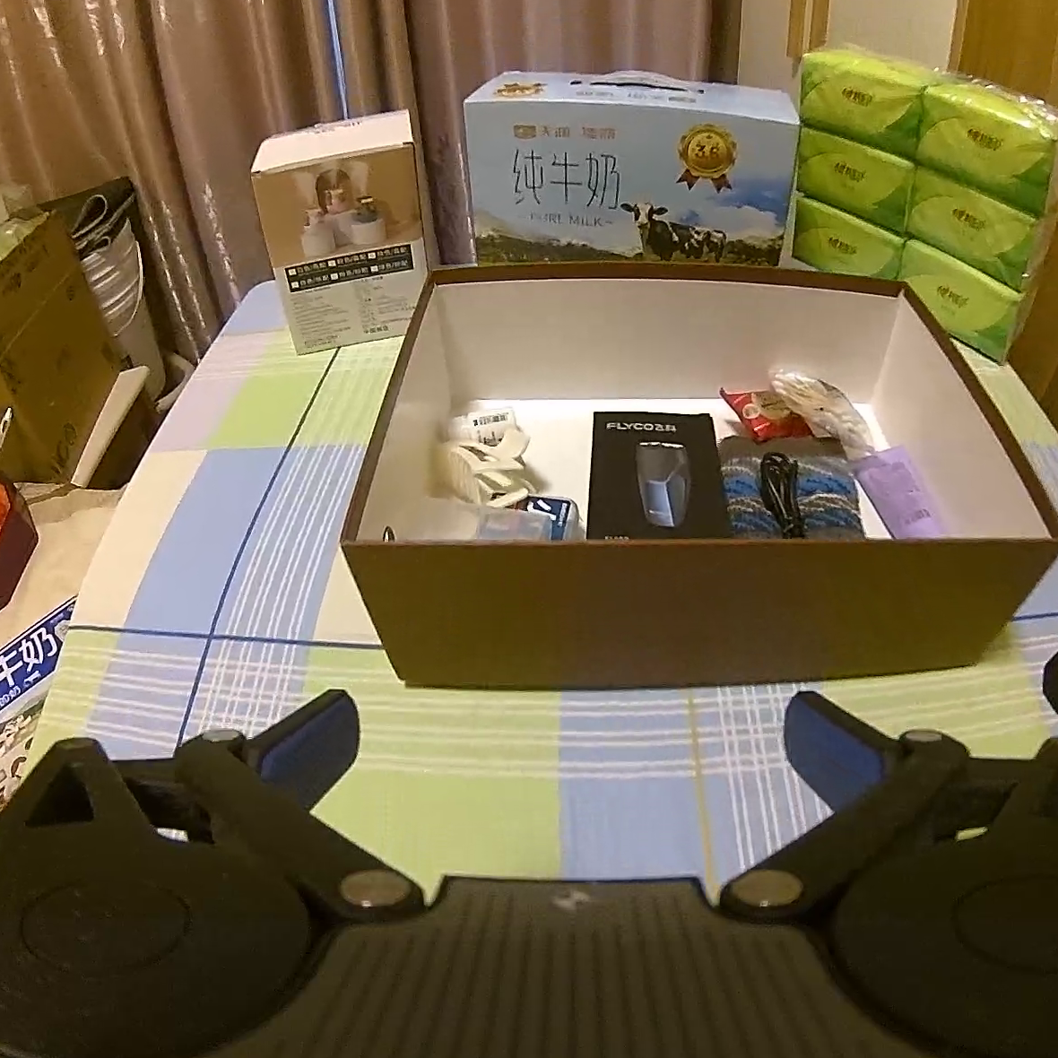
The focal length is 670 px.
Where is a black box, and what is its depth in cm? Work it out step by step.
Position in the image: (653, 464)
Edges: (590, 475), (721, 475)
Span in the image = 721 - 590 = 131 px
Actual span ≈ 7.8 cm
Distance = focal length · actual span / span in the image = 670 · 7.8 / 131 = 39.9 cm
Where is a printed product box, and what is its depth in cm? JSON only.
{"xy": [333, 189], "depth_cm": 45.0}
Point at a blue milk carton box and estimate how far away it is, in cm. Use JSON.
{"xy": [628, 165], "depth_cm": 48.0}
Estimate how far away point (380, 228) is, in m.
0.488
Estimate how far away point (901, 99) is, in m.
0.451
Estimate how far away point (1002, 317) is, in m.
0.513
